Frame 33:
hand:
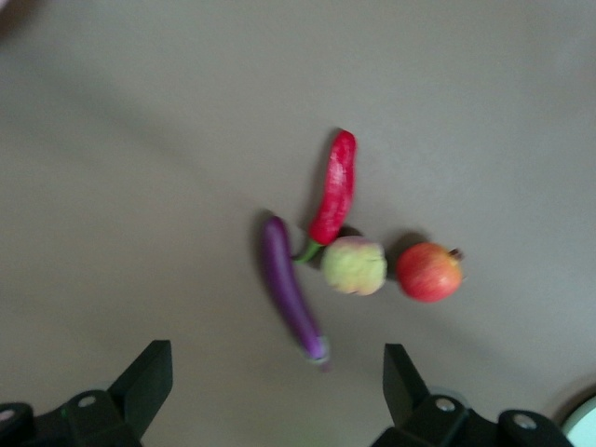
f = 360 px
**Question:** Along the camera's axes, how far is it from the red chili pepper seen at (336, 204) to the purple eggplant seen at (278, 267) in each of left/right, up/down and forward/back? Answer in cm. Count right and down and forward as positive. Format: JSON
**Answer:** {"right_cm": -6.8, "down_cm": 7.4, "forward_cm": 0.9}

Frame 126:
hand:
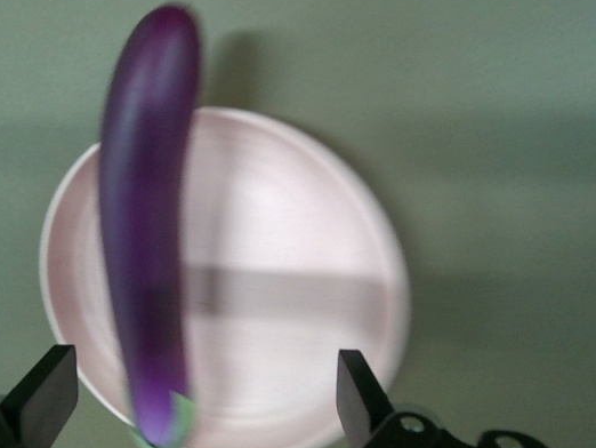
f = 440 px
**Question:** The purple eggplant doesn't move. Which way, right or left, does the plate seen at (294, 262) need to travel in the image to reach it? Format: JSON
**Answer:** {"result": "left"}

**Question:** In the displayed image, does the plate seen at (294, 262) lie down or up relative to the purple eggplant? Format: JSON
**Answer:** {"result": "down"}

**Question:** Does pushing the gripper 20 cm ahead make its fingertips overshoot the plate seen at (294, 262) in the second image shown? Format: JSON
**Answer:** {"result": true}

